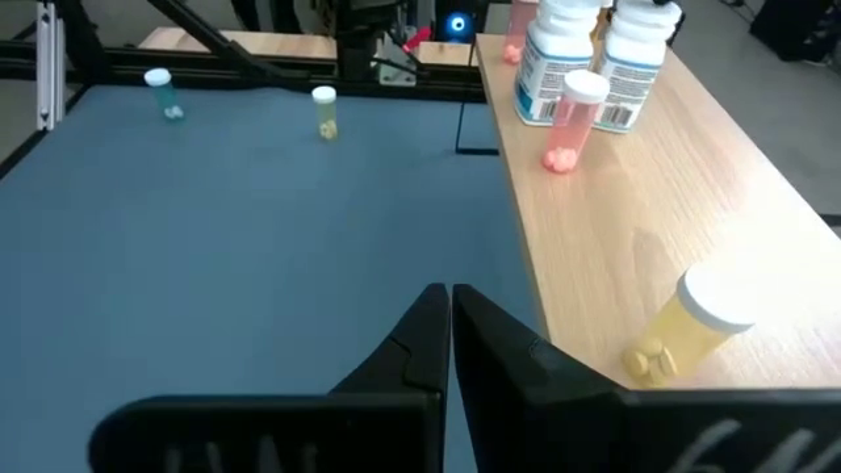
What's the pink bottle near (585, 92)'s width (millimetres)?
Somewhere near 22 mm.

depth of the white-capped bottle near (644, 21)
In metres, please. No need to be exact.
Looks like 0.27 m.

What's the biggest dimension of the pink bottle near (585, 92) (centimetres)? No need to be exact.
Best guess, 6 cm.

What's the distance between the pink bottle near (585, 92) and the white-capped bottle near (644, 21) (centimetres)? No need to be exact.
Just about 8 cm.

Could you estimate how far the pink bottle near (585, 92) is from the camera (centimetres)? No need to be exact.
Roughly 24 cm from the viewpoint.

